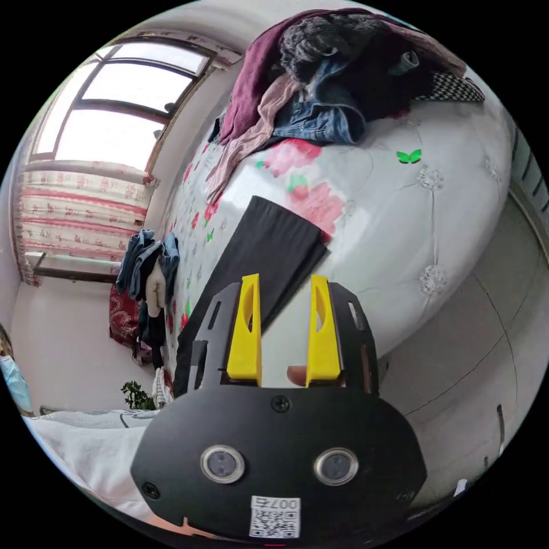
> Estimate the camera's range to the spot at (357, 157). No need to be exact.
It's 0.17 m away.
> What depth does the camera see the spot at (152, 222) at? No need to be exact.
Maybe 1.46 m.
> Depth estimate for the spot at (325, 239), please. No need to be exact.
Close to 0.21 m.
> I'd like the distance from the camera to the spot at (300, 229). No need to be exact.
Somewhere near 0.23 m.
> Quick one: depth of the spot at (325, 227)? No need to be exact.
Maybe 0.21 m.
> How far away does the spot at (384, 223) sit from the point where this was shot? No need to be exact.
0.15 m.
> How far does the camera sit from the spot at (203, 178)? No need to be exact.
Maybe 0.67 m.
